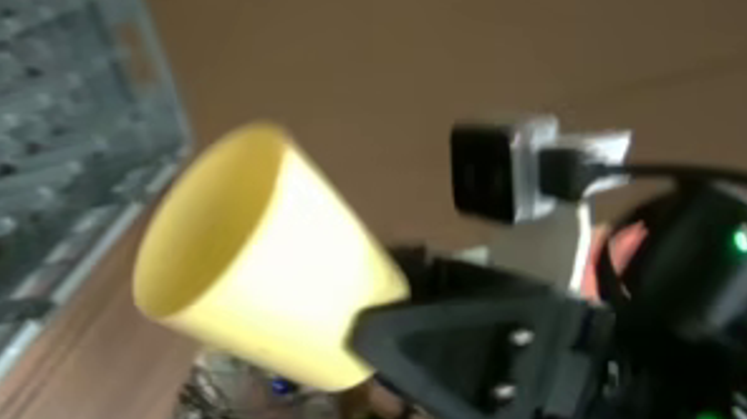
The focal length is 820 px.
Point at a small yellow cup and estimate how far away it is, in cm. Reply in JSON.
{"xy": [261, 266], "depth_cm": 24.8}
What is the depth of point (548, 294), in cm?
28.7
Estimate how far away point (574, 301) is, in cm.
29.0
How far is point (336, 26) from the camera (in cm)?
83.6
